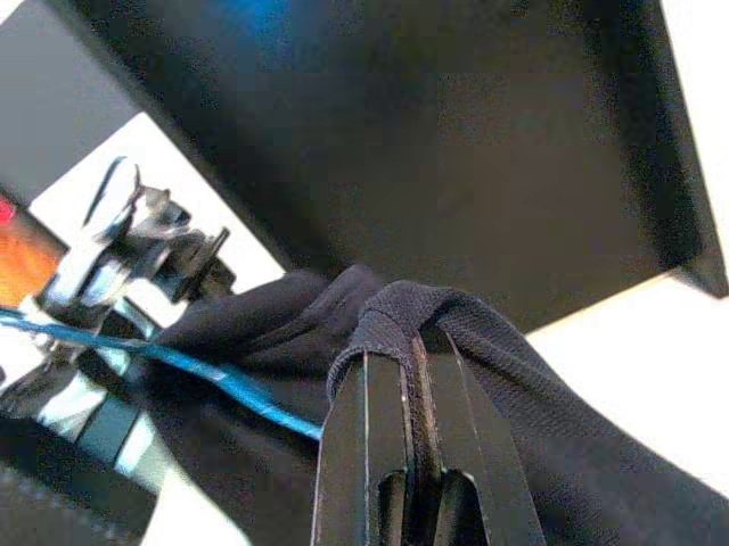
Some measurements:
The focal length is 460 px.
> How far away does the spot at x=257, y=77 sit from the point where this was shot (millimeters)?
875 millimeters
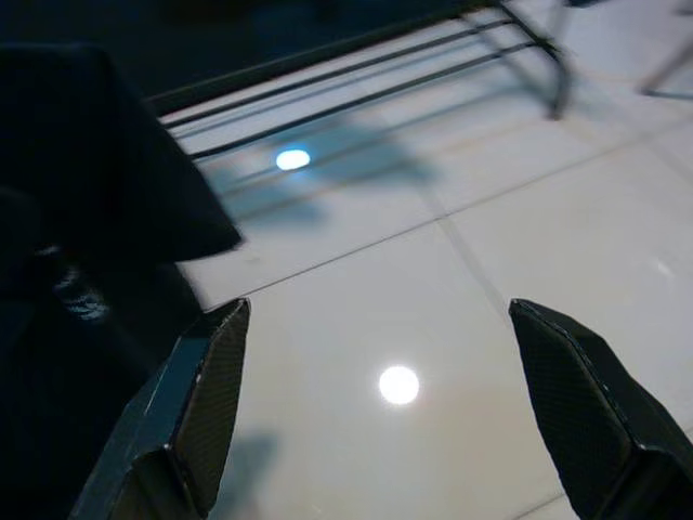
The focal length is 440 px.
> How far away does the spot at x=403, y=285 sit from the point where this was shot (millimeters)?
852 millimeters
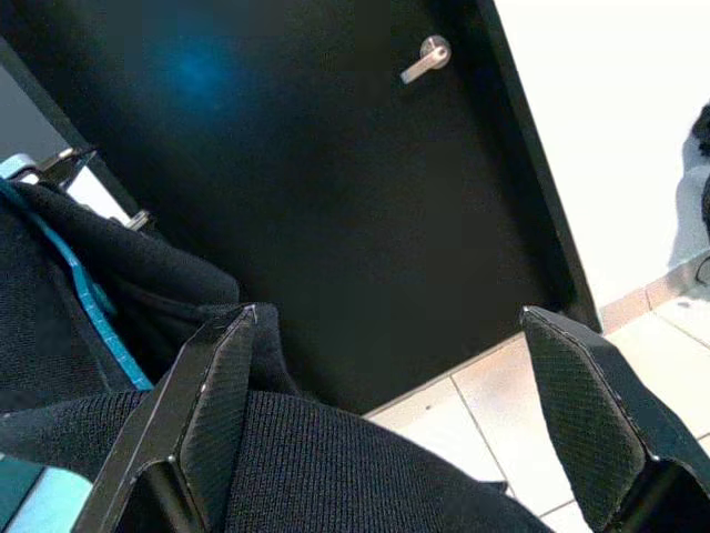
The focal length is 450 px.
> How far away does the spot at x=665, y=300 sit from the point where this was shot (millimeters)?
1097 millimeters
